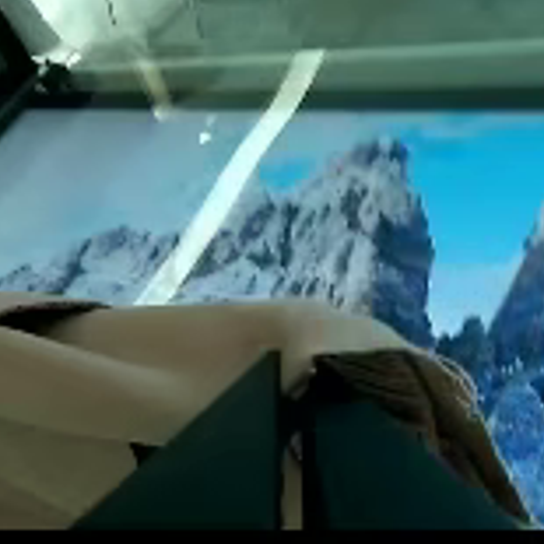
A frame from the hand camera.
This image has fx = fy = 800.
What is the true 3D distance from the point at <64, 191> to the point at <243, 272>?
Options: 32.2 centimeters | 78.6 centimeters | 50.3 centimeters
32.2 centimeters
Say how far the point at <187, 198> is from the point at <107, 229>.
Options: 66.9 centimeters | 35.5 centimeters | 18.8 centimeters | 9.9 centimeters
9.9 centimeters
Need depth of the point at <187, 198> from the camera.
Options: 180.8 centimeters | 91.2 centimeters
91.2 centimeters
